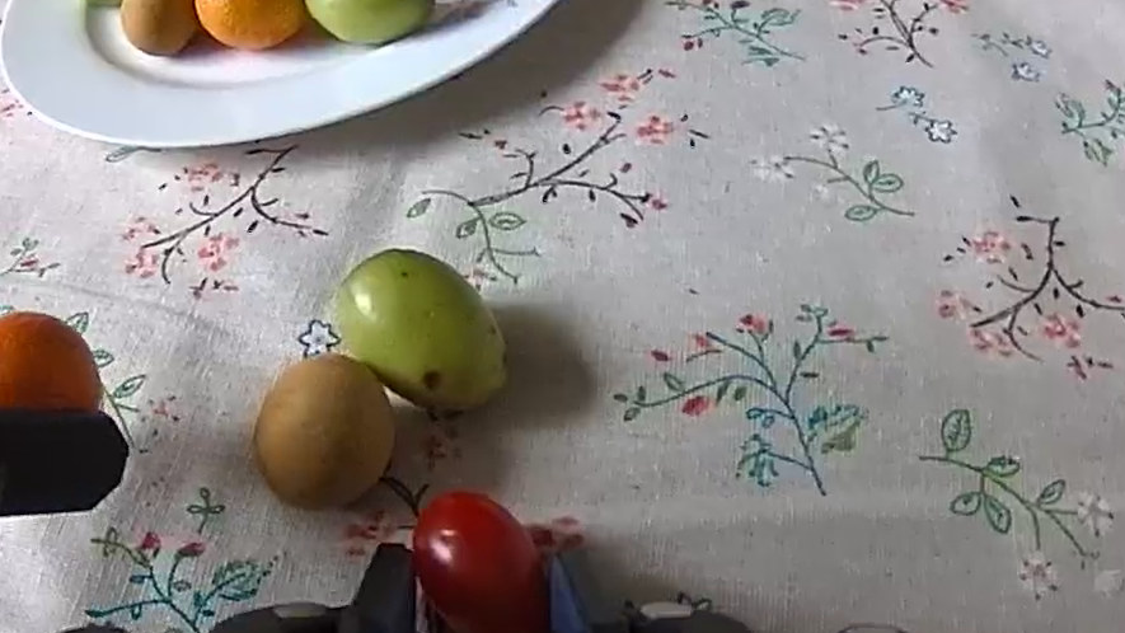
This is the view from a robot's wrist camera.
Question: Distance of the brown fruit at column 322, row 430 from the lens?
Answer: 0.175 m, roughly.

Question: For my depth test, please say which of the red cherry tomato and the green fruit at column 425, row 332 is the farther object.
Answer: That's the green fruit.

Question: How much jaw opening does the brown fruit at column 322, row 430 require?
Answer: I'd estimate 0.027 m.

